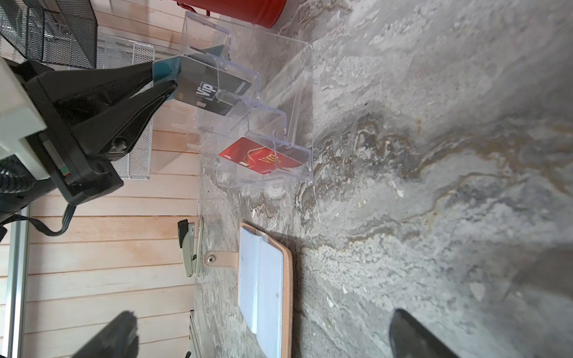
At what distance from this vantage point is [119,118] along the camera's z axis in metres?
0.17

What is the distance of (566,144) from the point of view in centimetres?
8.5

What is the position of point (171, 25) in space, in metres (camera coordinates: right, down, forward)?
(-0.301, -0.373, 0.646)

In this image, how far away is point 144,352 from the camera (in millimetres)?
729

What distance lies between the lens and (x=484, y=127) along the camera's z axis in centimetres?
10.4

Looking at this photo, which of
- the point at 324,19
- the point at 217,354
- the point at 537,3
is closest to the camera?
the point at 537,3

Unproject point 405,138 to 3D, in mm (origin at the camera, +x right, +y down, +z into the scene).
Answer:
(57, -19, 133)

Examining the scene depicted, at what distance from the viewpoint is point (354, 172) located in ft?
0.54

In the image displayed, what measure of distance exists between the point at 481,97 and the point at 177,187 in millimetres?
789

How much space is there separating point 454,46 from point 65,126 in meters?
0.22

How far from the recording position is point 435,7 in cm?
12.2

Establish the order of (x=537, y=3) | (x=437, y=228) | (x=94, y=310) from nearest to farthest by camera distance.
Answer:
1. (x=537, y=3)
2. (x=437, y=228)
3. (x=94, y=310)

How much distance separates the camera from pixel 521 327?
0.09 m

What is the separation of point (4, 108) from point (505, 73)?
0.656 ft

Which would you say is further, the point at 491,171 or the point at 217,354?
the point at 217,354

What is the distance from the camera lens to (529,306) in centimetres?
9.1

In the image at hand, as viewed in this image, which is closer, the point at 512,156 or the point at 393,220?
the point at 512,156

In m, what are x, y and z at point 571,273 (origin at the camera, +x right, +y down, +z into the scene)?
(0.081, 0.025, 0.084)

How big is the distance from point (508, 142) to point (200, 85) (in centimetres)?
19.8

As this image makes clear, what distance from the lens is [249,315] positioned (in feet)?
0.95

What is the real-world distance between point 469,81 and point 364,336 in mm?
129

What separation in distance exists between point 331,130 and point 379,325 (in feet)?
0.37

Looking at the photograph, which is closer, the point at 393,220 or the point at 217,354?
the point at 393,220
